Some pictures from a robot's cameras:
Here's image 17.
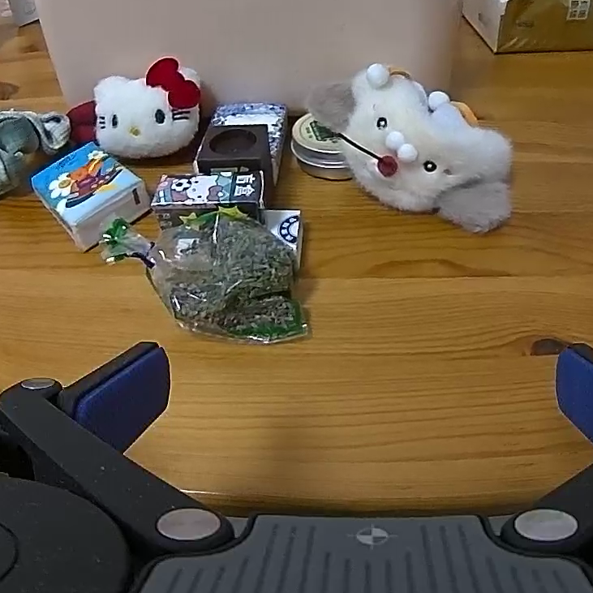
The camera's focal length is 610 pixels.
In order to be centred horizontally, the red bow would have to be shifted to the right.
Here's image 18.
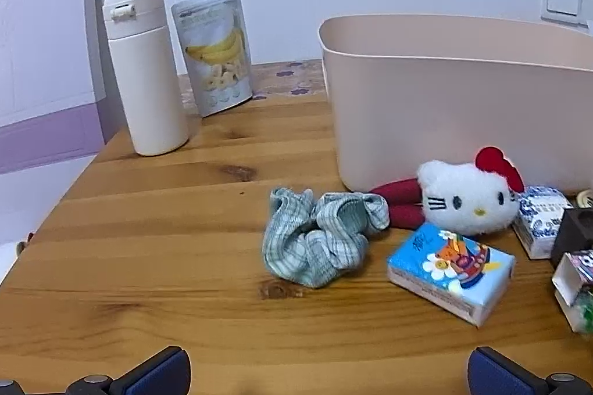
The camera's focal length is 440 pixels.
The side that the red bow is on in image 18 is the right.
